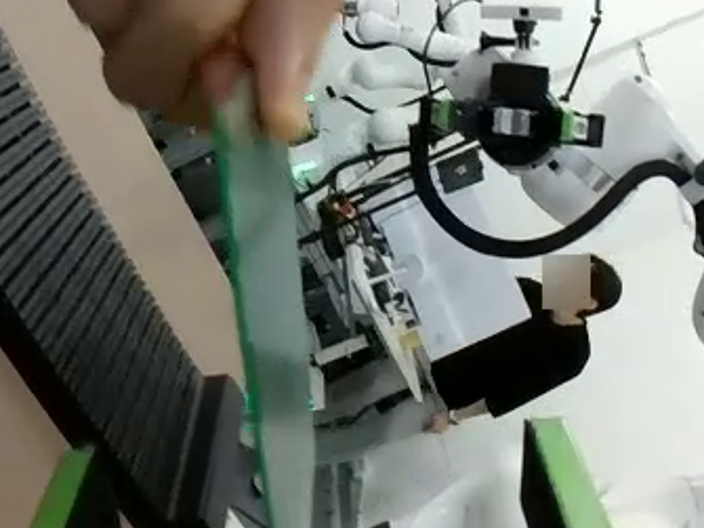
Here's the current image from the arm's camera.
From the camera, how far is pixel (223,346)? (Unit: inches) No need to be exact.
30 in
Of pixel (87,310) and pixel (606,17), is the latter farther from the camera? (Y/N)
Y
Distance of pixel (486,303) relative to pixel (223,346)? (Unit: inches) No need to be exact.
74 in
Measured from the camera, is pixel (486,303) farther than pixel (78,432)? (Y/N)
Y
